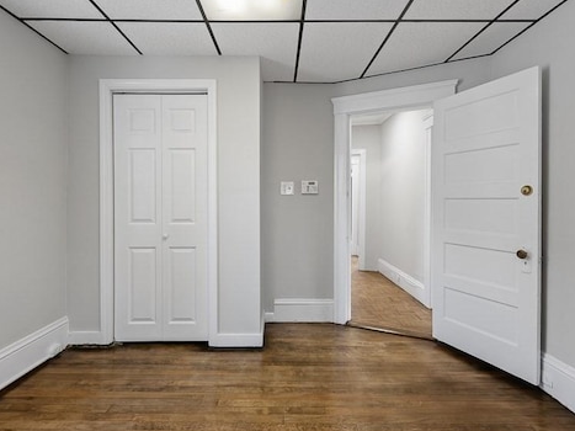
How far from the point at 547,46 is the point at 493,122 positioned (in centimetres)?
53

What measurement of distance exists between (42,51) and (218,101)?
127 cm

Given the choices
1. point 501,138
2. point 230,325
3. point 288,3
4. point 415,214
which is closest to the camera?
point 288,3

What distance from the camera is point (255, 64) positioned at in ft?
9.03

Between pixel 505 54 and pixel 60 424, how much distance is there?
12.2 feet

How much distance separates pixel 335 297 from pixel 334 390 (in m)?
1.29

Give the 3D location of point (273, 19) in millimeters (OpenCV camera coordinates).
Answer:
(-89, -1255, 2192)

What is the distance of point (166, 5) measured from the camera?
2027mm

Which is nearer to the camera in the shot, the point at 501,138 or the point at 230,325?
the point at 501,138

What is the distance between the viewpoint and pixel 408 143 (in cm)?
470

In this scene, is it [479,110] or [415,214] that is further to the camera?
[415,214]

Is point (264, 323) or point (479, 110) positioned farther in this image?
point (264, 323)

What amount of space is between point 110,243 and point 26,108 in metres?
1.11

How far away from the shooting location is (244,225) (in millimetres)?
2819

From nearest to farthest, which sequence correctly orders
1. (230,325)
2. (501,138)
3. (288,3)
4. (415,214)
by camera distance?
1. (288,3)
2. (501,138)
3. (230,325)
4. (415,214)

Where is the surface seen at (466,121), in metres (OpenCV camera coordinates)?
(1.34, -0.71, 2.62)

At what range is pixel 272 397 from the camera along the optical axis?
83.0 inches

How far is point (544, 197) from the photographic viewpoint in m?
2.27

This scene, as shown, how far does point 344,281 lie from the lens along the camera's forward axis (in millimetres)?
3414

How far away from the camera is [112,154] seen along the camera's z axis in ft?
9.19

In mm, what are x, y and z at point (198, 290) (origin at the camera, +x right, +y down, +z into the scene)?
(-742, 619, 2882)

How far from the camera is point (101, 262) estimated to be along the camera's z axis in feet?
9.14

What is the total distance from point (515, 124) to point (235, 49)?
2046 millimetres
